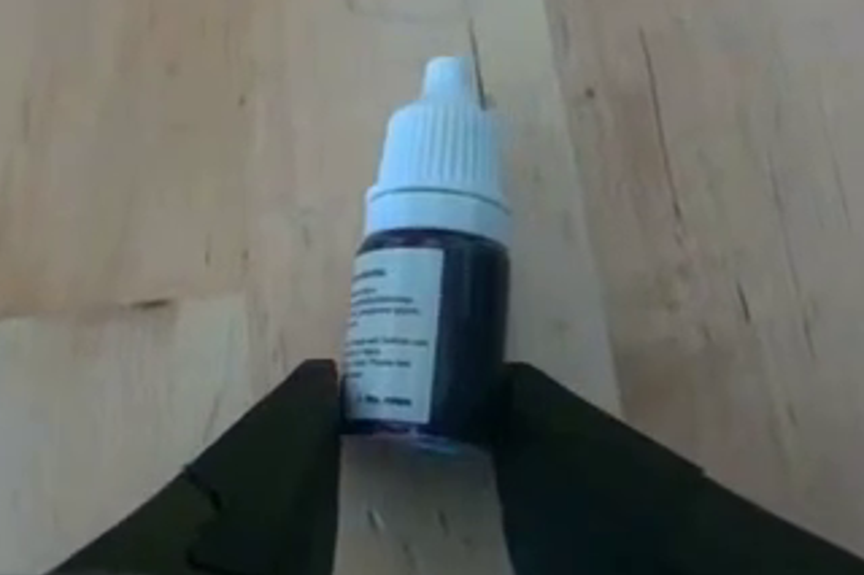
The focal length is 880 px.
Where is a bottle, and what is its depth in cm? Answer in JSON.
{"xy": [427, 311], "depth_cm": 9.0}
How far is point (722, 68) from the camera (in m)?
0.111
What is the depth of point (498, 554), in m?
0.100
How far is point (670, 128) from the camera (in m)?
0.110
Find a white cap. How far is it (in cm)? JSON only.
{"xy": [433, 190], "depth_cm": 9.4}
